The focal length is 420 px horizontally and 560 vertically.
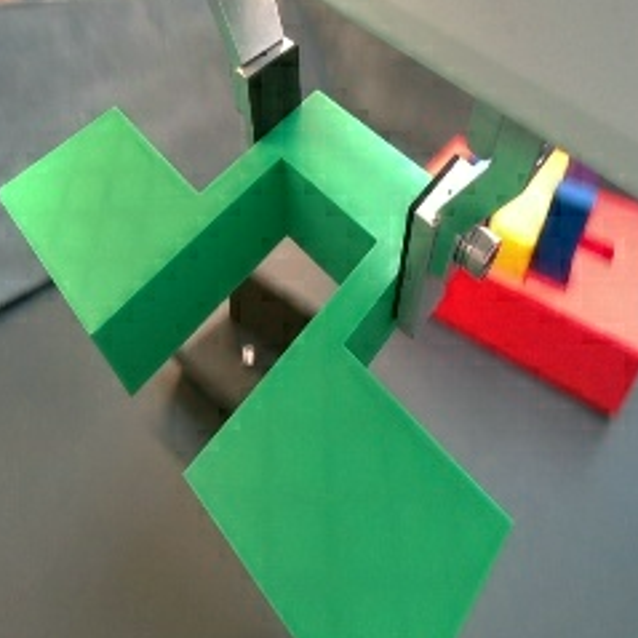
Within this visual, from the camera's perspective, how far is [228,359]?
0.335m

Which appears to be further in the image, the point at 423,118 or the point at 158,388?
the point at 423,118

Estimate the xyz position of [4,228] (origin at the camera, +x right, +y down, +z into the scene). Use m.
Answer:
(-0.278, -0.060, 0.363)

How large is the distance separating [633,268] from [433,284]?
1.187ft

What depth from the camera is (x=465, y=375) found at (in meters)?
0.356

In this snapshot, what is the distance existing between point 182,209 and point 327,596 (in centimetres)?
10.1

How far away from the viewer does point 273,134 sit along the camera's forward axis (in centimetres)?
15.4

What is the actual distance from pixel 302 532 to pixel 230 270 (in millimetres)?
81

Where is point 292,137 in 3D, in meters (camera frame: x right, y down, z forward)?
(-0.010, -0.050, 0.154)

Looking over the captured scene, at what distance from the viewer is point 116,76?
18.16 inches

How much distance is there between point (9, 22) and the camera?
0.404 meters

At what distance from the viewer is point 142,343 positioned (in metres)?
0.137

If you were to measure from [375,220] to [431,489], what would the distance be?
67 millimetres

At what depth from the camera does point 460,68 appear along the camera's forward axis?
70 mm

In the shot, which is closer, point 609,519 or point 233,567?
point 233,567

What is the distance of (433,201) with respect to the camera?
111 mm

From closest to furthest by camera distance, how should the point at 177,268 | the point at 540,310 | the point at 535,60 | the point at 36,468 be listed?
the point at 535,60, the point at 177,268, the point at 36,468, the point at 540,310

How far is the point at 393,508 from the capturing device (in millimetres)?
99

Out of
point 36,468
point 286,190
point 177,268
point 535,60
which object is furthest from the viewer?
point 36,468

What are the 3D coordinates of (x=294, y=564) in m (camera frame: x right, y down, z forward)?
(-0.006, 0.043, 0.096)

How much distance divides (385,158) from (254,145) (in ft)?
0.156

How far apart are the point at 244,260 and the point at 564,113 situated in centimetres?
11.6

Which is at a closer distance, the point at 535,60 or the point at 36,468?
the point at 535,60
